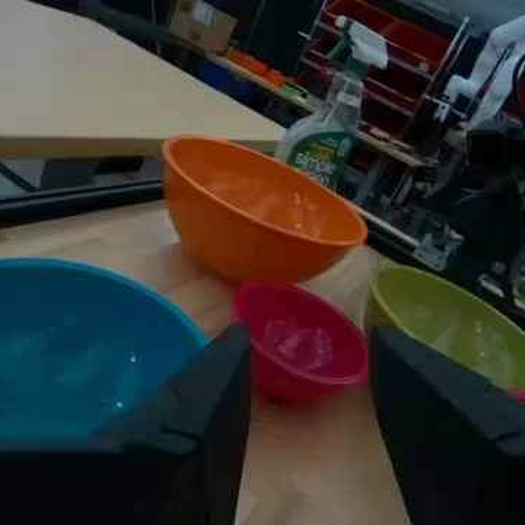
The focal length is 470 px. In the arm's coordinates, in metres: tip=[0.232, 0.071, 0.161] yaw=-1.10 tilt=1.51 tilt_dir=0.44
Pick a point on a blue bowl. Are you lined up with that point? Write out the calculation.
Blue bowl: pixel (19, 347)
Spot straight below the gripper: below the picture
Error right in the picture ≈ -0.106 m
Error up in the picture ≈ 0.127 m
Picture right, in the arm's axes = (cos(yaw), sin(yaw)) = (cos(-1.10), sin(-1.10)) = (0.454, -0.891)
Picture up, in the arm's axes = (-sin(yaw), cos(yaw)) = (0.891, 0.454)
Move = error right · picture right + error up · picture up = -0.106 · (0.454, -0.891) + 0.127 · (0.891, 0.454) = (0.065, 0.152) m
New position = tip + move = (0.232, 0.071) + (0.065, 0.152) = (0.297, 0.223) m
Distance to move = √(0.065² + 0.152²) = 0.165 m
Lined up (within 0.02 m)? 0.165 ≥ 0.02, so no
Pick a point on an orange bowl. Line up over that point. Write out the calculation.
Orange bowl: pixel (266, 226)
Spot straight below the gripper: below the picture
Error right in the picture ≈ 0.005 m
Error up in the picture ≈ 0.267 m
Picture right, in the arm's axes = (cos(yaw), sin(yaw)) = (cos(-1.10), sin(-1.10)) = (0.454, -0.891)
Picture up, in the arm's axes = (-sin(yaw), cos(yaw)) = (0.891, 0.454)
Move = error right · picture right + error up · picture up = 0.005 · (0.454, -0.891) + 0.267 · (0.891, 0.454) = (0.240, 0.117) m
New position = tip + move = (0.232, 0.071) + (0.240, 0.117) = (0.472, 0.188) m
Distance to move = √(0.240² + 0.117²) = 0.267 m
Lined up before moving (within 0.02 m)? 0.267 ≥ 0.02, so no
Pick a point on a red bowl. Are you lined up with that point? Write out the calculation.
Red bowl: pixel (308, 341)
Spot straight below the gripper: below the picture
Error right in the picture ≈ 0.073 m
Error up in the picture ≈ 0.237 m
Picture right, in the arm's axes = (cos(yaw), sin(yaw)) = (cos(-1.10), sin(-1.10)) = (0.454, -0.891)
Picture up, in the arm's axes = (-sin(yaw), cos(yaw)) = (0.891, 0.454)
Move = error right · picture right + error up · picture up = 0.073 · (0.454, -0.891) + 0.237 · (0.891, 0.454) = (0.244, 0.043) m
New position = tip + move = (0.232, 0.071) + (0.244, 0.043) = (0.476, 0.114) m
Distance to move = √(0.244² + 0.043²) = 0.248 m
Lined up (within 0.02 m)? 0.248 ≥ 0.02, so no
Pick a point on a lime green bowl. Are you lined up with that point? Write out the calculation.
Lime green bowl: pixel (417, 304)
Spot straight below the gripper: below the picture
Error right in the picture ≈ 0.198 m
Error up in the picture ≈ 0.353 m
Picture right, in the arm's axes = (cos(yaw), sin(yaw)) = (cos(-1.10), sin(-1.10)) = (0.454, -0.891)
Picture up, in the arm's axes = (-sin(yaw), cos(yaw)) = (0.891, 0.454)
Move = error right · picture right + error up · picture up = 0.198 · (0.454, -0.891) + 0.353 · (0.891, 0.454) = (0.404, -0.016) m
New position = tip + move = (0.232, 0.071) + (0.404, -0.016) = (0.636, 0.055) m
Distance to move = √(0.404² + (-0.016)²) = 0.404 m
Lined up (within 0.02 m)? 0.404 ≥ 0.02, so no
